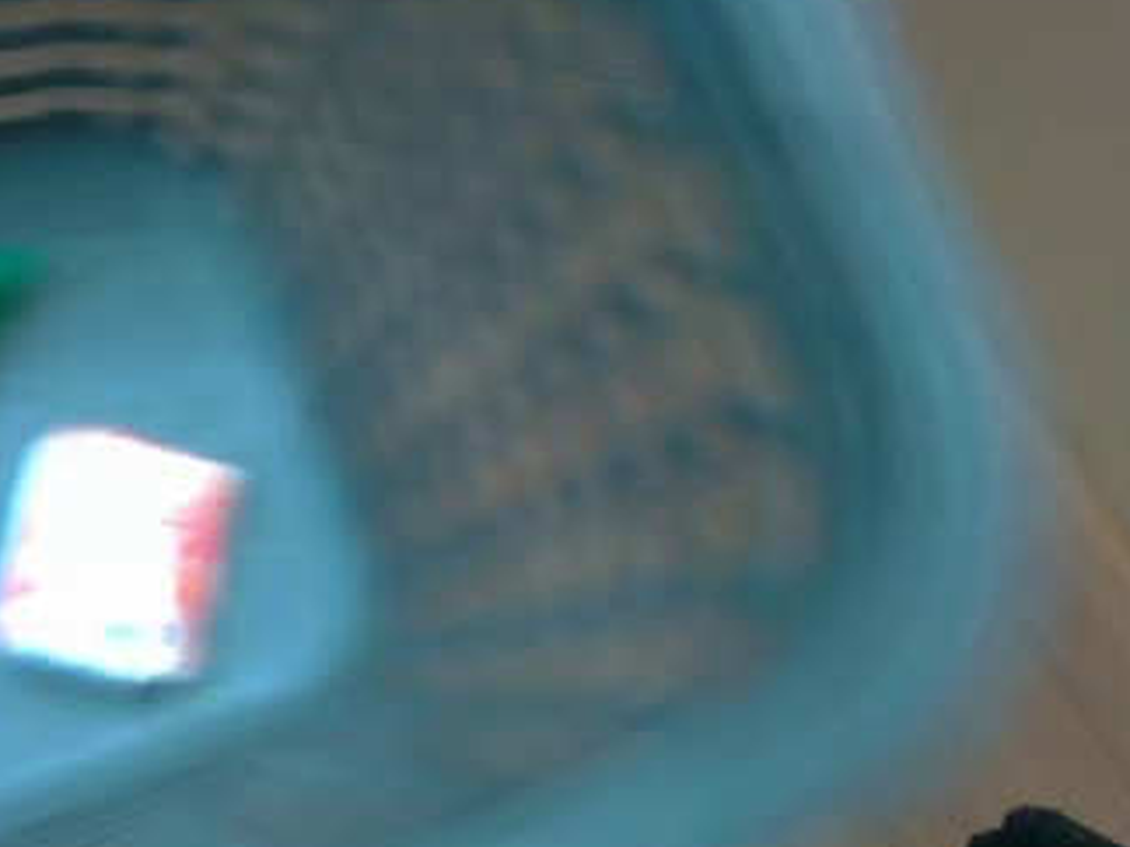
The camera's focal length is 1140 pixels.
Input: Give your best guess for how wide the package seen at <117, 519> is.
(1) 11.7 cm
(2) 7.1 cm
Output: (2)
Input: Distance of the package seen at <117, 519> from the lens?
(1) 38.1 cm
(2) 77.1 cm
(3) 54.2 cm
(4) 26.8 cm
Output: (1)
